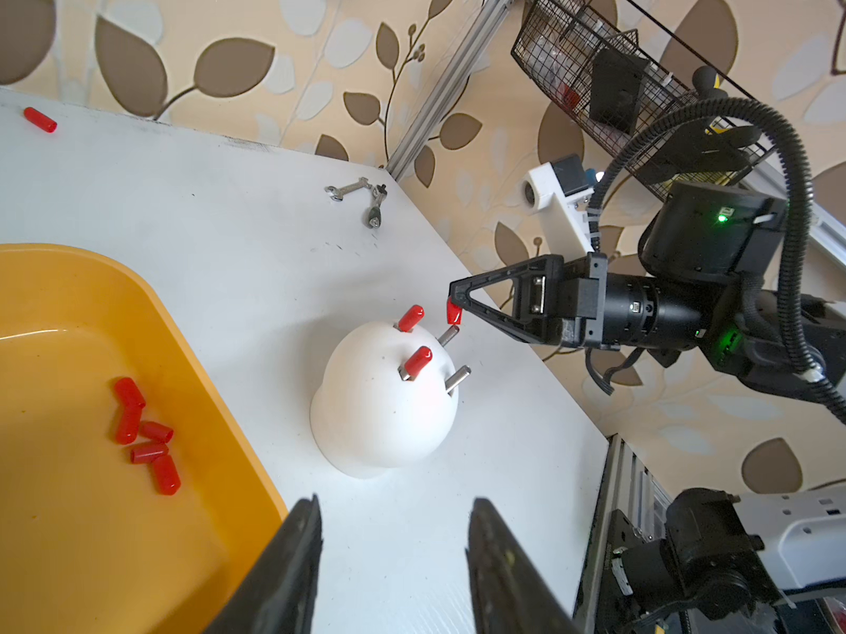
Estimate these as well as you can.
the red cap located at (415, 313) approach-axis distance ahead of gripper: 0.18 m.
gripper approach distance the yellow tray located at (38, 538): 0.05 m.
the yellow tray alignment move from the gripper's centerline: 0.18 m left, 0.09 m down.
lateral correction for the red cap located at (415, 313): Right.
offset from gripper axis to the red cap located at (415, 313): 0.02 m right, 0.04 m down.
